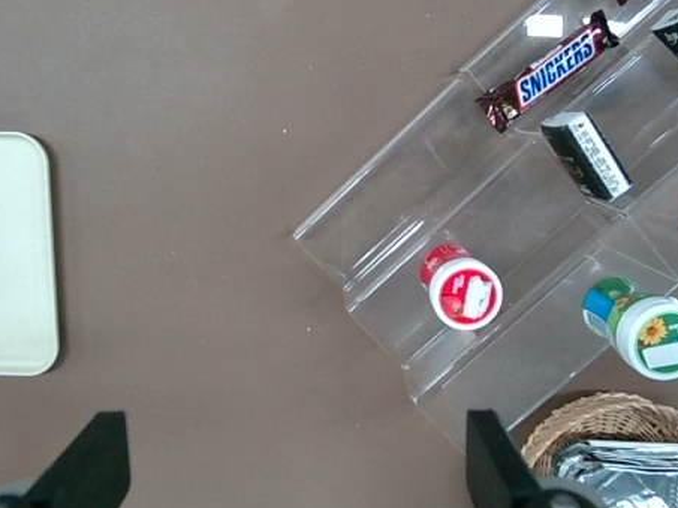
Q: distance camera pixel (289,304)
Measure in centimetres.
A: 62.7 centimetres
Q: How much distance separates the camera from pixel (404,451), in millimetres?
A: 661 millimetres
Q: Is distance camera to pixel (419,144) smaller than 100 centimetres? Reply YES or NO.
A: YES
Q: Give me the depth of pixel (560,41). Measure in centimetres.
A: 53.7 centimetres
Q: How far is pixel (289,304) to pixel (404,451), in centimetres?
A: 20.5 centimetres
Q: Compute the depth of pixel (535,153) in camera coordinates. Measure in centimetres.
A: 58.5 centimetres
